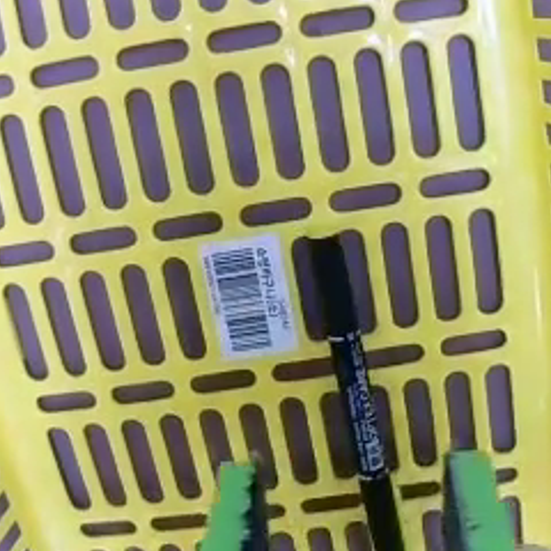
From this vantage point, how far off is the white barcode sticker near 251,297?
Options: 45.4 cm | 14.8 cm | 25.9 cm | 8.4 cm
25.9 cm

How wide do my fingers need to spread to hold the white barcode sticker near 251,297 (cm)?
2.5 cm

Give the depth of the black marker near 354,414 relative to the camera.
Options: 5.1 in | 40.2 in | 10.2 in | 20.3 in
10.2 in

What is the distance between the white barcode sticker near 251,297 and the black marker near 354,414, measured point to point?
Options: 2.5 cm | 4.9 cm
4.9 cm

